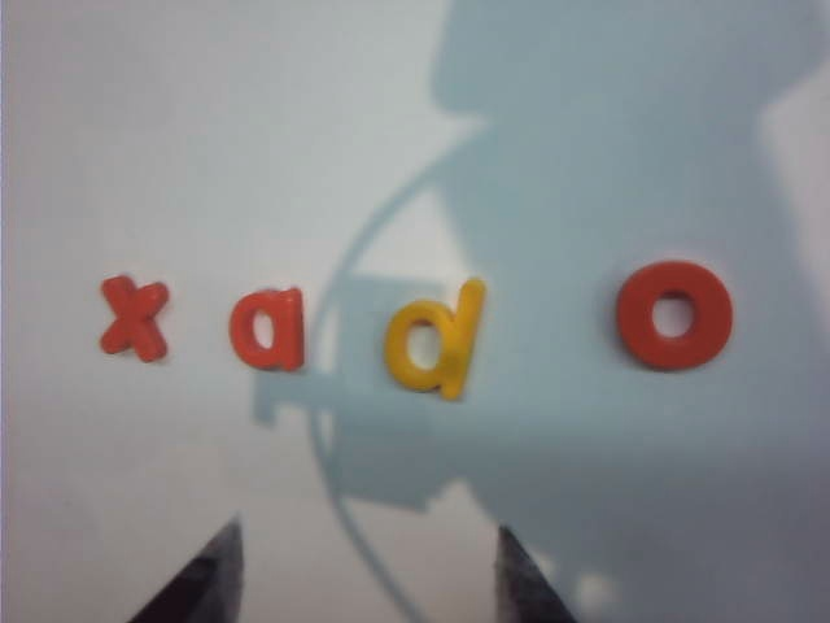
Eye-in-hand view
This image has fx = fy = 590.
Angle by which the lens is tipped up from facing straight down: 20 degrees
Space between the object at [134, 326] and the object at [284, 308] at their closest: 2.3cm
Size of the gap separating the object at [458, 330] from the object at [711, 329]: 3.1cm
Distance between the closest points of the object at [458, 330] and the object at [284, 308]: 2.5cm
